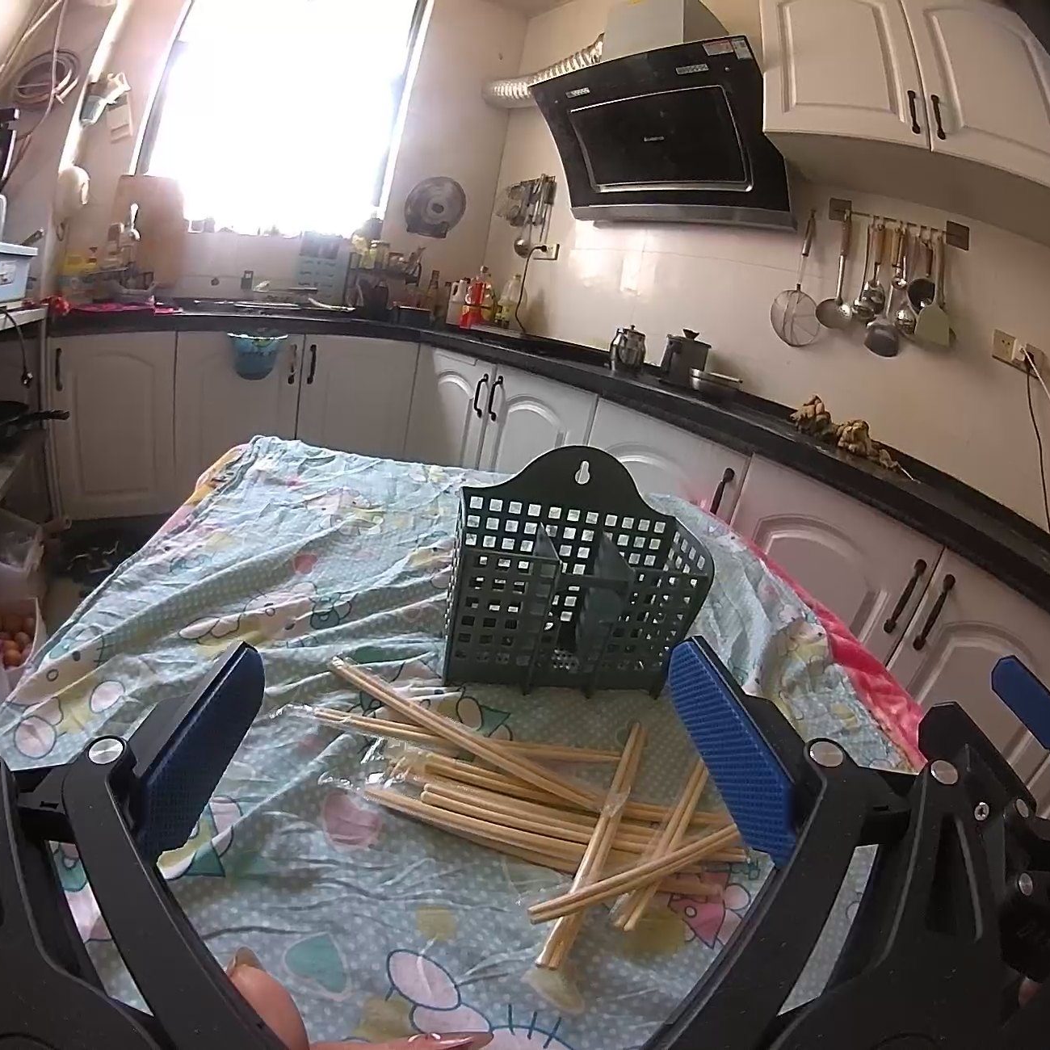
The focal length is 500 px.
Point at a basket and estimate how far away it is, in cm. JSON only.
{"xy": [573, 585], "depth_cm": 31.0}
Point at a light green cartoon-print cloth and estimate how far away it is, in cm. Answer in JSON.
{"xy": [394, 927], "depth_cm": 16.6}
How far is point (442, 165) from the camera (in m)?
1.923
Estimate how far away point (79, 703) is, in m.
0.233
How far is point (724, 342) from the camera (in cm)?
129.4
